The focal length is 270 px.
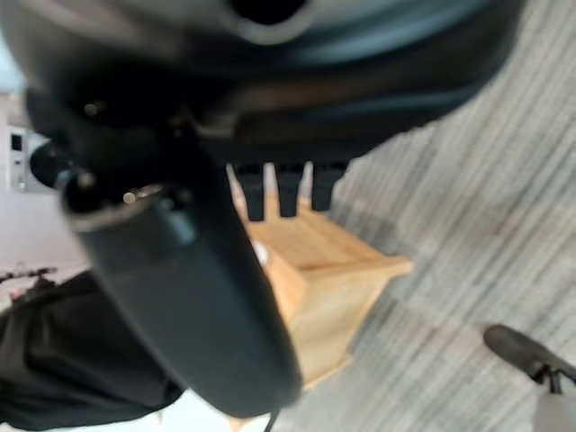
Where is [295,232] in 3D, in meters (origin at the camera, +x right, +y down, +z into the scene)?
(0.017, 0.015, 0.550)

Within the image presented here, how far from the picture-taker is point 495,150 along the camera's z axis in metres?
0.526

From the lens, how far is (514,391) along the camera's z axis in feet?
1.710

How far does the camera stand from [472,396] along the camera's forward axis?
0.573 metres

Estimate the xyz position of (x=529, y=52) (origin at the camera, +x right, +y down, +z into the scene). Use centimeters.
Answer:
(43.7, -31.1, 48.2)

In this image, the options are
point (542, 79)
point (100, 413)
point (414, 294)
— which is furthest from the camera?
point (414, 294)

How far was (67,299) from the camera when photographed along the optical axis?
0.377 metres

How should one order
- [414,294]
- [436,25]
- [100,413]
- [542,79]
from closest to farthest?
[436,25] → [100,413] → [542,79] → [414,294]

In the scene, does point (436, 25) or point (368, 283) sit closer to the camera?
point (436, 25)

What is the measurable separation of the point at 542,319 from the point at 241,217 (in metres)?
0.657

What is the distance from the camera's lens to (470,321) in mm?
568

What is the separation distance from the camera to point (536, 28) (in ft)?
1.545

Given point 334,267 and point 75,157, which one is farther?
point 334,267

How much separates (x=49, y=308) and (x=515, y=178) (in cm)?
78.5

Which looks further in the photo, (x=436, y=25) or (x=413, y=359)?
(x=413, y=359)

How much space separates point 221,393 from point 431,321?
0.668m

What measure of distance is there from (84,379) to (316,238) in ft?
1.389

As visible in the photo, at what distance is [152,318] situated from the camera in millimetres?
63

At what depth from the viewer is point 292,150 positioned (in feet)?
0.209

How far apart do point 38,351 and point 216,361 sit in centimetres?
40.3

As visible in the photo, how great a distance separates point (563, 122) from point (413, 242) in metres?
0.332

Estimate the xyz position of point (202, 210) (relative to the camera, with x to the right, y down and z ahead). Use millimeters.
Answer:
(-19, -3, 62)

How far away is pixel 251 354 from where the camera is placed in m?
0.071
